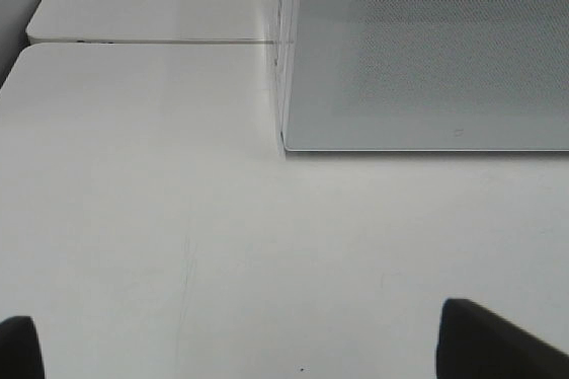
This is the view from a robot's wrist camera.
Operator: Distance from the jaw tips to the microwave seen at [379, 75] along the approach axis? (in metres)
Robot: The microwave seen at [379, 75] is 0.366 metres ahead.
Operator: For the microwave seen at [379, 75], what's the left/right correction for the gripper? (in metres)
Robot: Roughly 0.128 metres right.
